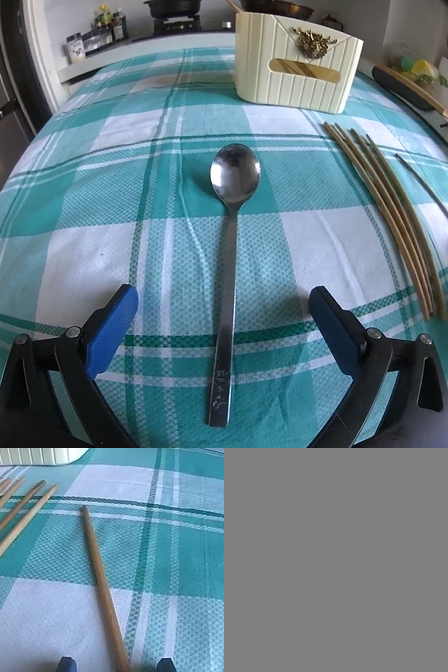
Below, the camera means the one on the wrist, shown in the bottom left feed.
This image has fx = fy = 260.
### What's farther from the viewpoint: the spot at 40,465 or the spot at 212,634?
The spot at 40,465

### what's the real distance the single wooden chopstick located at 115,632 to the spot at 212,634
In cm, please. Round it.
6 centimeters

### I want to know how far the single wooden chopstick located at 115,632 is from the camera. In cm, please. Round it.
14 centimeters

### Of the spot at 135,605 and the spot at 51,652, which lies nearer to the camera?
The spot at 51,652

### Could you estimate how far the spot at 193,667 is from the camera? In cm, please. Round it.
12 centimeters

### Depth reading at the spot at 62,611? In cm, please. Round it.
15 centimeters

